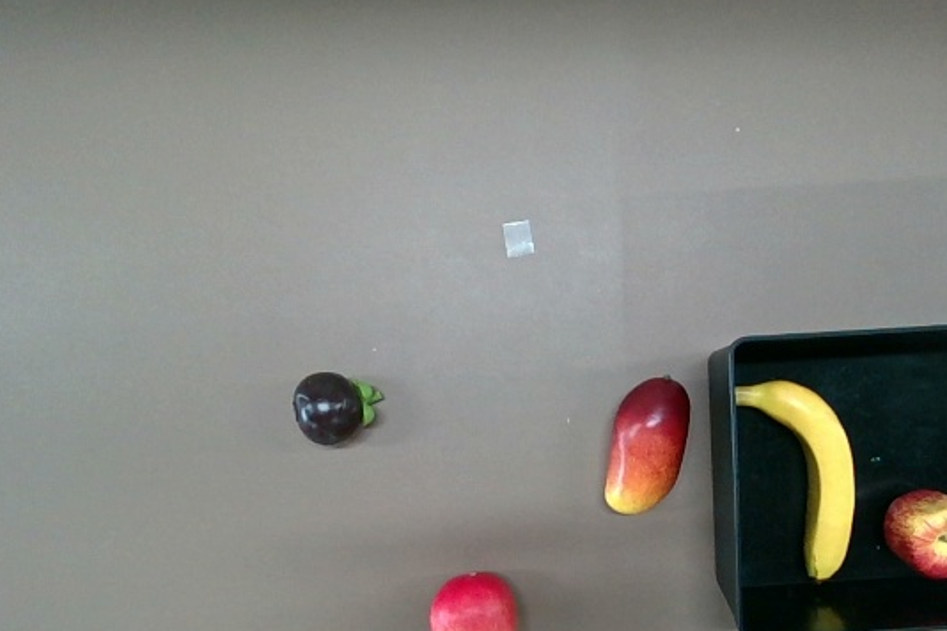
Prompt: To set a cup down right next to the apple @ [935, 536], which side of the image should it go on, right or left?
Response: right

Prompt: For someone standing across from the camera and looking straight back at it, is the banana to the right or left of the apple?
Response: right

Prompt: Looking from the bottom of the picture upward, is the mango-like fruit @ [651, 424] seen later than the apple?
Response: yes

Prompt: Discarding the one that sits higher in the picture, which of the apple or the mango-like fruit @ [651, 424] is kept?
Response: the apple

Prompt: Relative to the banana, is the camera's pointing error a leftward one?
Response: yes

